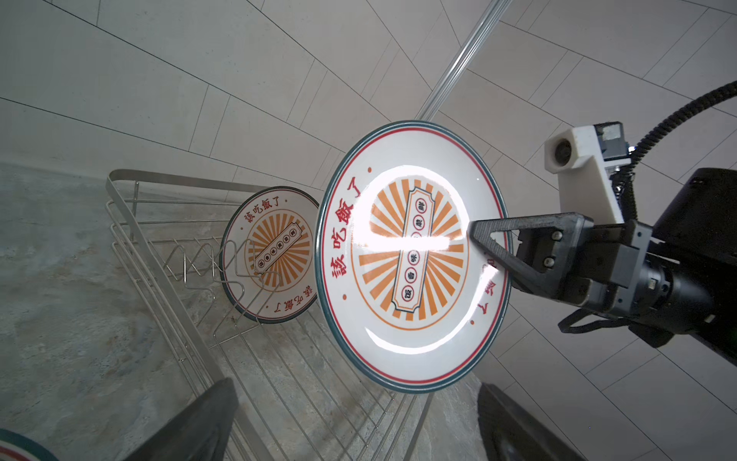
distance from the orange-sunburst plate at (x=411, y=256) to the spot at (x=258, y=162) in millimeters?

509

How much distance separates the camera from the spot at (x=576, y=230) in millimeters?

204

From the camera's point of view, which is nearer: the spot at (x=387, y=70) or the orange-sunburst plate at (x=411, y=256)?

orange-sunburst plate at (x=411, y=256)

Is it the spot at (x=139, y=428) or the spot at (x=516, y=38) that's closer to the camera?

spot at (x=139, y=428)

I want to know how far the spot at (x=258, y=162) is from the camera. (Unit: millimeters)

590

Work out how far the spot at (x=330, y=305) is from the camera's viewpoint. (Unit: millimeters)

155

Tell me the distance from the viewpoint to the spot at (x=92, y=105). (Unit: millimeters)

371

